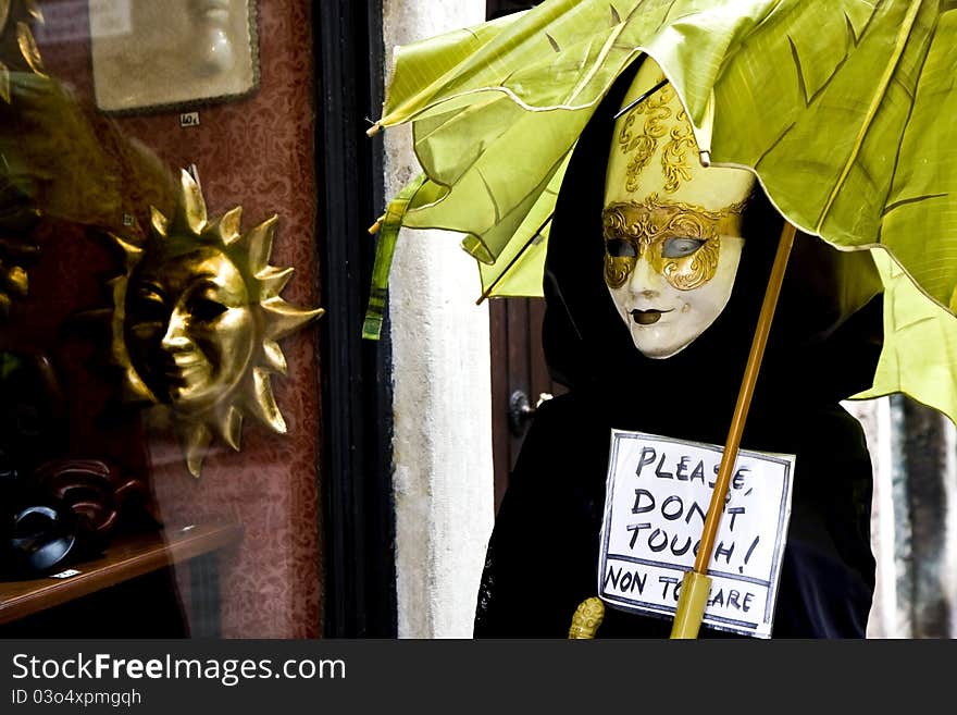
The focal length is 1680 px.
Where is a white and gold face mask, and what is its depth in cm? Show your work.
Location: (668, 222)
Endpoints: (650, 59), (676, 350)
Span in the image = √((676 - 650)² + (350 - 59)²) = 292 px
Actual span ≈ 31.3 cm
Depth = focal length · actual span / span in the image = 1680 · 31.3 / 292 = 180.1 cm
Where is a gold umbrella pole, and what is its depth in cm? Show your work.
Location: (730, 456)
Endpoints: (684, 636), (792, 224)
Span in the image = √((792 - 684)² + (636 - 224)²) = 426 px
Actual span ≈ 44.3 cm
Depth = focal length · actual span / span in the image = 1680 · 44.3 / 426 = 174.7 cm
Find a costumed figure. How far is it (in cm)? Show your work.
Location: (683, 373)
Endpoints: (648, 60), (700, 635)
Span in the image = √((700 - 648)² + (635 - 60)²) = 577 px
Actual span ≈ 62.1 cm
Depth = focal length · actual span / span in the image = 1680 · 62.1 / 577 = 180.8 cm
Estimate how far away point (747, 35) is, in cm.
158.0
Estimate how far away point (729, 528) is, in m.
1.774
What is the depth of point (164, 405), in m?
2.514
